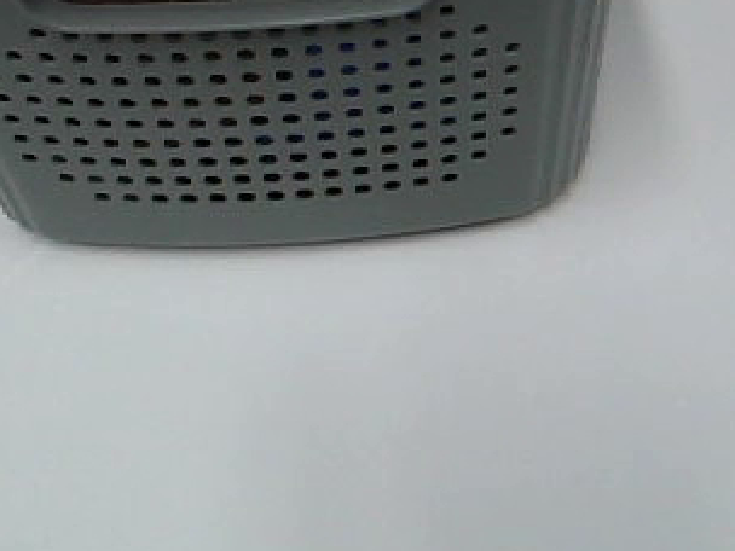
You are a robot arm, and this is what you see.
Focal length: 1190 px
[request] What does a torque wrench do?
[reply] It tightens a bolt or nut to a set torque.
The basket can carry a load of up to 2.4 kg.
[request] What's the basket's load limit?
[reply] 2.4 kg
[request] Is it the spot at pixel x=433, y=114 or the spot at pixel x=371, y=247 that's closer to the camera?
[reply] The spot at pixel x=433, y=114
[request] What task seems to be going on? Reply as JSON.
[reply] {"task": "unclear, possibly handling or filling a container"}
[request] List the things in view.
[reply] grey perforated basket, white surface
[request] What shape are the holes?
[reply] small ovals
